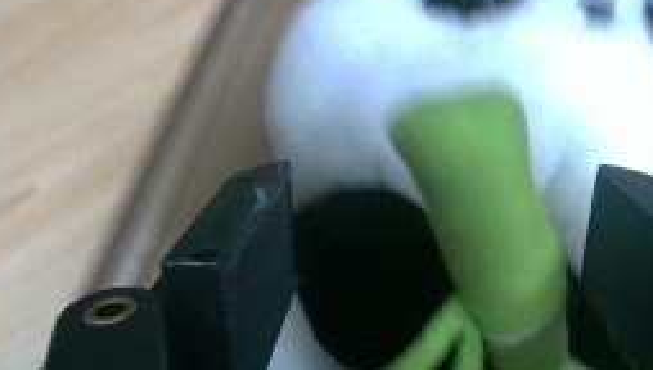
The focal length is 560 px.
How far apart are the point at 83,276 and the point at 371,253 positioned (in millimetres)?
160

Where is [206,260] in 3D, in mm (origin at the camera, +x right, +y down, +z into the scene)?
(-15, 9, 72)

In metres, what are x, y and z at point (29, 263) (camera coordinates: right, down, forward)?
(-0.128, 0.034, 0.258)

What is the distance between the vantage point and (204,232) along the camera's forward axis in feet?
0.26

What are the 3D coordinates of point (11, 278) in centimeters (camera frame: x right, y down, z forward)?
(-13.4, 4.0, 25.5)

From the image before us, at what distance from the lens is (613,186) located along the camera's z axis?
90 mm

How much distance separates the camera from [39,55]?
0.31m

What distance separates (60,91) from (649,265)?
11.49 inches

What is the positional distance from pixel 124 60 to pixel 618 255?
0.914ft

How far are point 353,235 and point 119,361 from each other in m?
0.09

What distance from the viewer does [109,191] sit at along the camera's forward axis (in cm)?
27.3

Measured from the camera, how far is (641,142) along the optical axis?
0.14m

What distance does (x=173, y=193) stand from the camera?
0.27 m

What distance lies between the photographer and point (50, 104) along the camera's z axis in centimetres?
29.6

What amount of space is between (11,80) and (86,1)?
0.06 m

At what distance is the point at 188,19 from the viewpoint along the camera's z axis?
1.048 feet

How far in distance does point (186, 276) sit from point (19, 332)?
8.27 inches

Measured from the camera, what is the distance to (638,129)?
14.0cm
